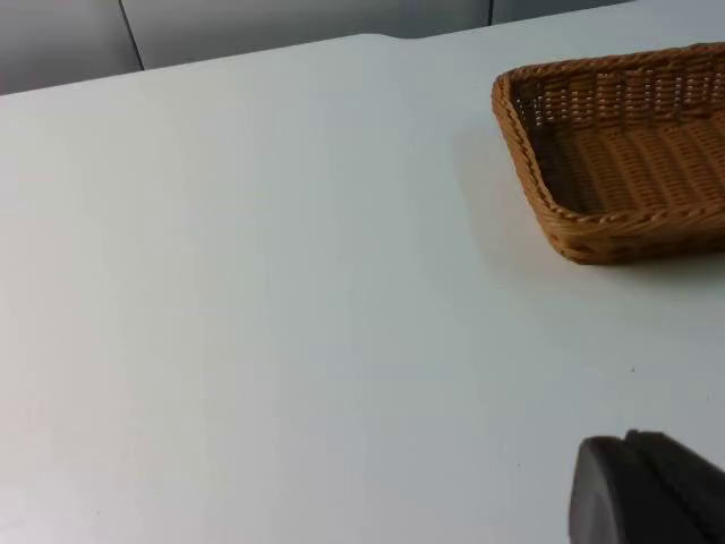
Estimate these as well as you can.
| point (527, 290) depth (mm) | 507 |
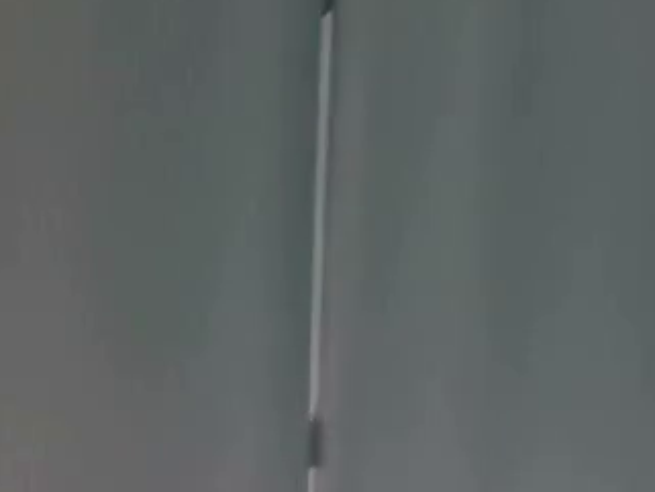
| the grey partition wall located at (343, 164) depth (mm) | 640 |
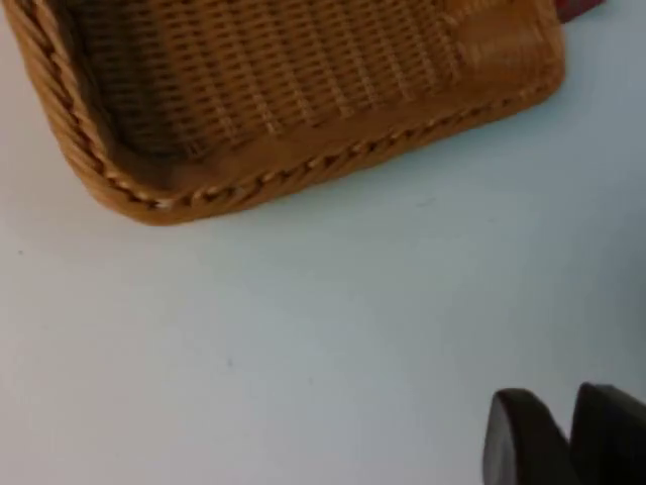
| the basket located at (294, 101) depth (mm) | 327 |
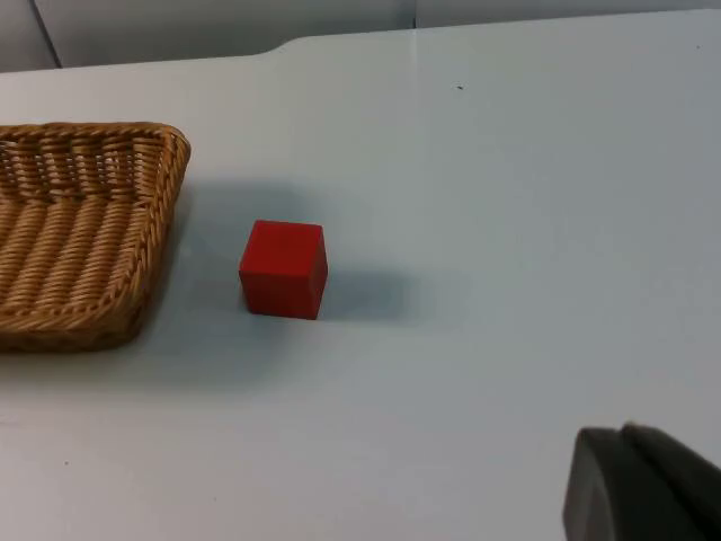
| the cube located at (283, 269) depth (mm) | 452 |
